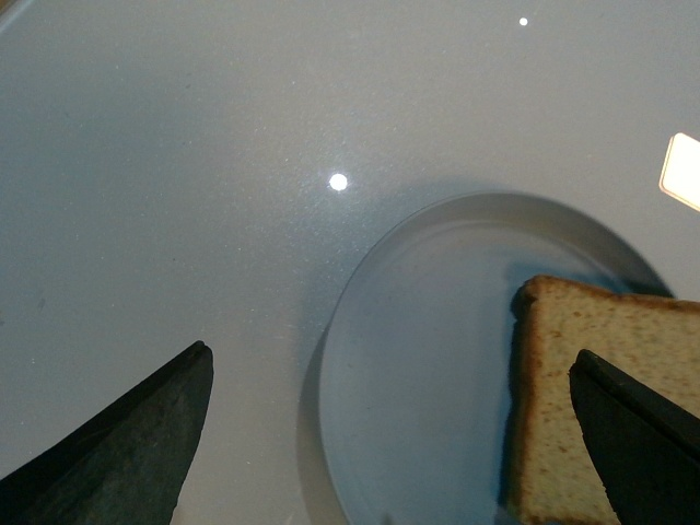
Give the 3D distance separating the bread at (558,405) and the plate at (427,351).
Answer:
About 63 millimeters.
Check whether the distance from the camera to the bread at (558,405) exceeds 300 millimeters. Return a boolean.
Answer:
False
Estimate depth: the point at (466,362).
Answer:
About 214 millimeters.
